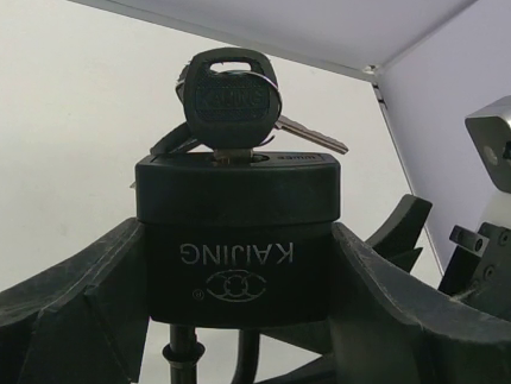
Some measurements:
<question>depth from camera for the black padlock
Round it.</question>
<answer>5 inches</answer>
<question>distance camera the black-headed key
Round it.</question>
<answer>5 inches</answer>
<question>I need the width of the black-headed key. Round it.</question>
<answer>1 inch</answer>
